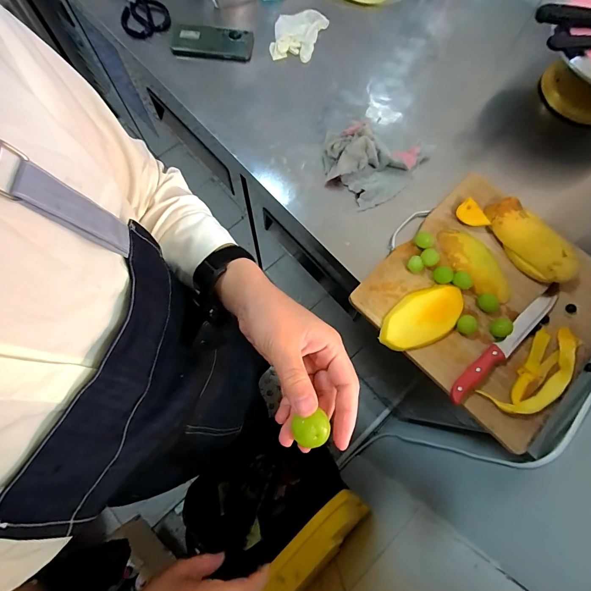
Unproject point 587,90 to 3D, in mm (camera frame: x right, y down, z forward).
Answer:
(581, -407, 657)

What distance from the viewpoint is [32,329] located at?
188mm

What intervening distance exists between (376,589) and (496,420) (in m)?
0.344

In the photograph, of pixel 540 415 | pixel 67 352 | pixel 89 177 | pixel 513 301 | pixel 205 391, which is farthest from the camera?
pixel 513 301

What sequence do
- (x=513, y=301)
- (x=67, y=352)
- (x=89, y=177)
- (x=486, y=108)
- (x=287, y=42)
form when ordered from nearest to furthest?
(x=67, y=352)
(x=89, y=177)
(x=513, y=301)
(x=287, y=42)
(x=486, y=108)

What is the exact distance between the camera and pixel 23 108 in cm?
18.2

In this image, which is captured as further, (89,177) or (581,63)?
(581,63)

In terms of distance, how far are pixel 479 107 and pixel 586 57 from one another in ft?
0.804

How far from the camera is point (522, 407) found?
48.4 centimetres

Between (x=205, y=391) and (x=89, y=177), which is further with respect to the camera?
(x=205, y=391)

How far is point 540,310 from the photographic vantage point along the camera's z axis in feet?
1.787

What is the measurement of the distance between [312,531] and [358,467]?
67.4cm

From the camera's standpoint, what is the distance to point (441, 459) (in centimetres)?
72.5

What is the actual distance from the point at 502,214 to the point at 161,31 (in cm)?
78.0

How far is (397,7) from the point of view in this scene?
0.748 m

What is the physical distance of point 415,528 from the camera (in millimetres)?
587

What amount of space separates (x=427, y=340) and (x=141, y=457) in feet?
1.345

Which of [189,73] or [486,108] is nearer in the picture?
[189,73]

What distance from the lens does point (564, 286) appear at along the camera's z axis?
1.828ft

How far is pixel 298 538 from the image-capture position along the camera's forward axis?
531mm

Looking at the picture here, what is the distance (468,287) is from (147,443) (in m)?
0.497

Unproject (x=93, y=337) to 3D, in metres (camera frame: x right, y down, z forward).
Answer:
(-0.135, 0.028, 0.221)

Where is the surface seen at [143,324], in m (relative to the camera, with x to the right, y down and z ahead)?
(-0.115, 0.022, 0.251)
